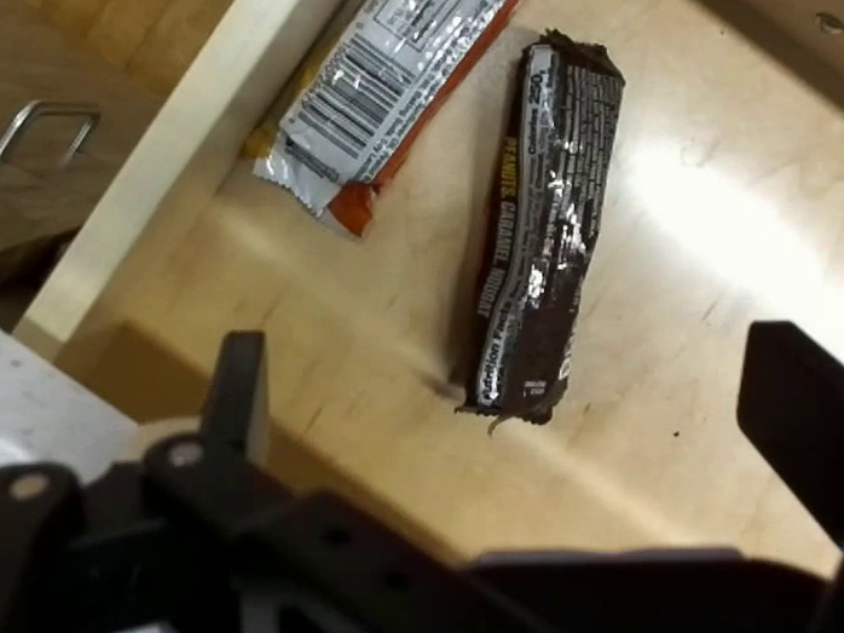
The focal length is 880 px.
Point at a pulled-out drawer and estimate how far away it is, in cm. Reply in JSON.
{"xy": [344, 312], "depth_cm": 30.8}
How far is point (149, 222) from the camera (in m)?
0.218
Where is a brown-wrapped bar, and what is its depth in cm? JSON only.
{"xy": [548, 229], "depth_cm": 27.1}
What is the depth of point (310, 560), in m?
0.086
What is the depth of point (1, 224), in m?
0.328
